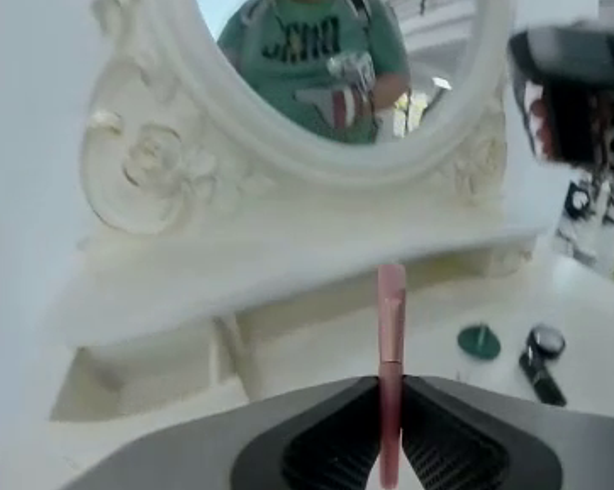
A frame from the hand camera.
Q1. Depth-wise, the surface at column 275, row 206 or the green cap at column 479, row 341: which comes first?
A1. green cap at column 479, row 341

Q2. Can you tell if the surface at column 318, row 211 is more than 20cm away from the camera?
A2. yes

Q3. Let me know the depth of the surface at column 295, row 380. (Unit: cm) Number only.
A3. 23.1

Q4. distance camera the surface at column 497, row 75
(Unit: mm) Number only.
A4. 302

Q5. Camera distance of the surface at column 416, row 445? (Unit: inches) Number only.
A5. 3.2

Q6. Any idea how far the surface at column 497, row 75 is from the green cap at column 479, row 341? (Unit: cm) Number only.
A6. 43.1

